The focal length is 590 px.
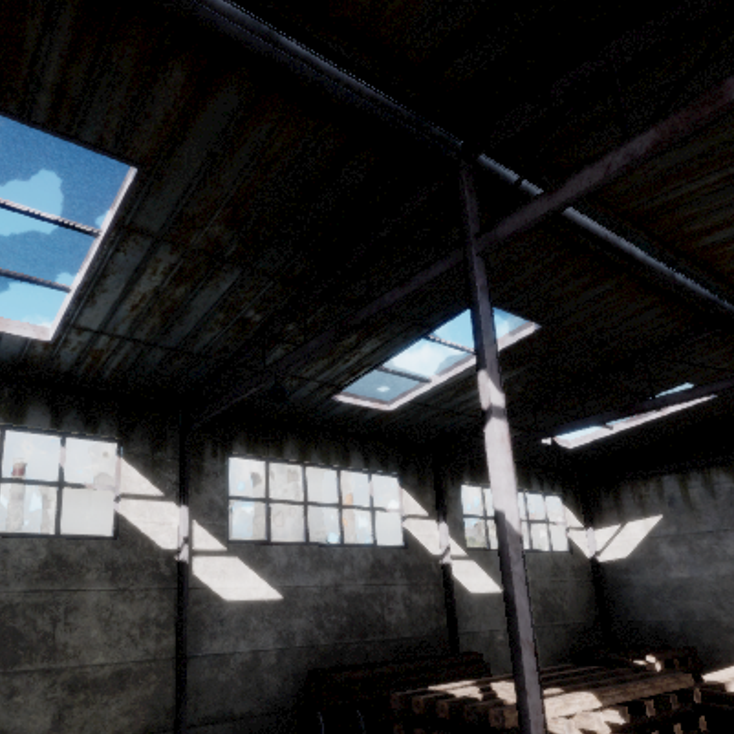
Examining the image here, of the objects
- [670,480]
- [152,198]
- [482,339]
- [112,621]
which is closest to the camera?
[482,339]

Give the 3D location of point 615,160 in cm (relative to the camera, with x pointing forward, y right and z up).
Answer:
(597, 221, 181)

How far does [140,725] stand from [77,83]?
34.0 ft

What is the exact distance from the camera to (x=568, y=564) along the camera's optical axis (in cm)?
2041

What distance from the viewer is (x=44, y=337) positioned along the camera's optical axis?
9.66m

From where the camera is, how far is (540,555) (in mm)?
19562

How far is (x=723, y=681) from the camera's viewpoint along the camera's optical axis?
46.2ft

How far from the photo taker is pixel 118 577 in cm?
1046

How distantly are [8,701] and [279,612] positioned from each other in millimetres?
5652

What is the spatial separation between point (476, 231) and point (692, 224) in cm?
420

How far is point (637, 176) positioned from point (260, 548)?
9772mm

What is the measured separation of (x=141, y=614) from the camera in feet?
34.5

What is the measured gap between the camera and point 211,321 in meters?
10.0

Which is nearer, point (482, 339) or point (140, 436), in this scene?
point (482, 339)

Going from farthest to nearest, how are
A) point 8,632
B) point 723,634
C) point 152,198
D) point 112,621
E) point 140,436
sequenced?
point 723,634 > point 140,436 > point 112,621 > point 8,632 > point 152,198

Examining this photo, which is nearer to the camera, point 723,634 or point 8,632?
point 8,632

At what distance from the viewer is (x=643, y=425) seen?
18720mm

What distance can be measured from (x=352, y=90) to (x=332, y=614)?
11204mm

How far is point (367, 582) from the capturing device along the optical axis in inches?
568

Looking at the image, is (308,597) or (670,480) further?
(670,480)

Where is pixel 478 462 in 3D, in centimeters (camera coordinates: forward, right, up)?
(1898, 346, -315)

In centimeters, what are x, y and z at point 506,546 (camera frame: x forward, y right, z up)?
(573, 133, -178)

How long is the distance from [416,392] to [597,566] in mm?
11801
